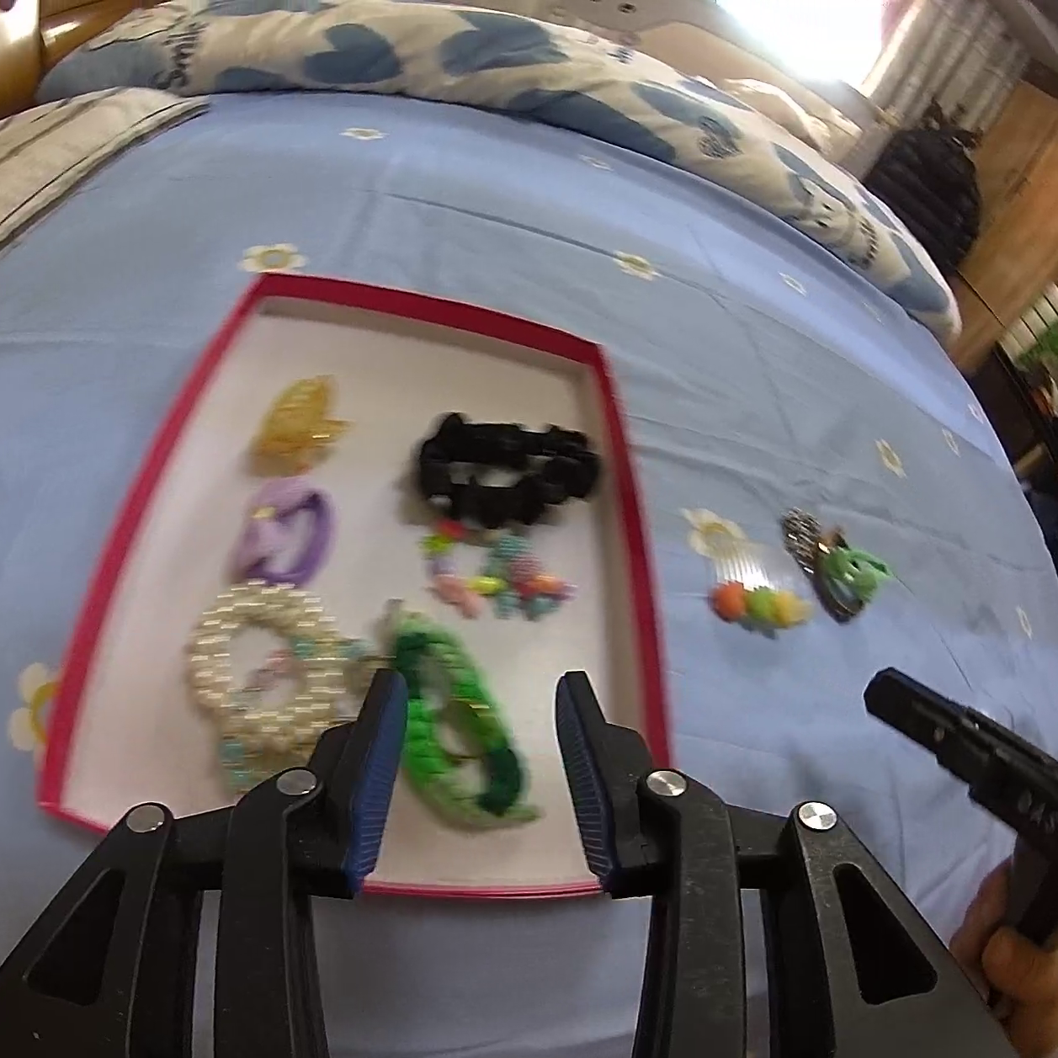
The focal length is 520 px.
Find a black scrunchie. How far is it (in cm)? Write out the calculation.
Position in the image: (553, 461)
Edge pixels: (417, 463), (593, 486)
Apparent span = √((593 - 417)² + (486 - 463)²) = 177 px
True span ≈ 8.0 cm
Depth = focal length · true span / apparent span = 520 · 8.0 / 177 = 23.5 cm
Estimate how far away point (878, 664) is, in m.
0.270
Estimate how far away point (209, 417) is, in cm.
22.5
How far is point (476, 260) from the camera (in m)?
0.353
